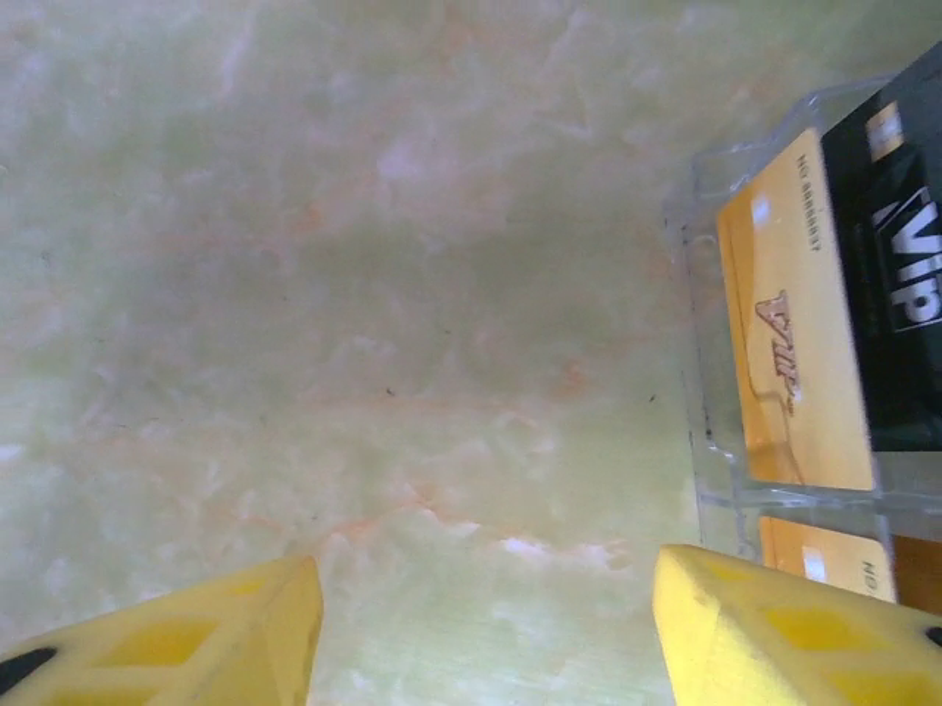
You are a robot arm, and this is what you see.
claw alignment to the black card at <901, 250> (centimeters) = right: 9 and up: 4
claw alignment to the gold card at <795, 353> (centimeters) = right: 8 and up: 1
gripper approach offset of the black card at <901, 250> (centimeters) = 5
the gold card at <795, 353> distance from viewpoint (centimeters) = 15
